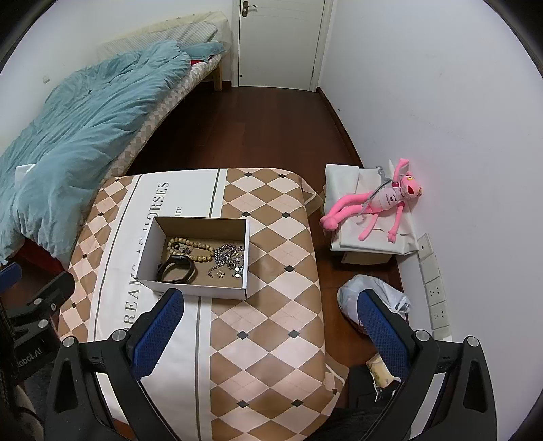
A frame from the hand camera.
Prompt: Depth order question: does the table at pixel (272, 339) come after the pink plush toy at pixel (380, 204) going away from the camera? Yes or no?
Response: No.

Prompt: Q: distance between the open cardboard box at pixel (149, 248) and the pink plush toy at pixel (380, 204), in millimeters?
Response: It comes to 774 mm.

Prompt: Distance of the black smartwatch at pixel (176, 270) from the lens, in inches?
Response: It's about 14 in away.

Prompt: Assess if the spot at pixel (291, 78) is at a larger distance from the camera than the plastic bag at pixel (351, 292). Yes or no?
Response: Yes.

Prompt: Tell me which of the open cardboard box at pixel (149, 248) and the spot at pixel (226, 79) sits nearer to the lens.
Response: The nearer one is the open cardboard box at pixel (149, 248).

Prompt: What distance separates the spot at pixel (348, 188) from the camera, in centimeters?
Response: Roughly 83 cm.

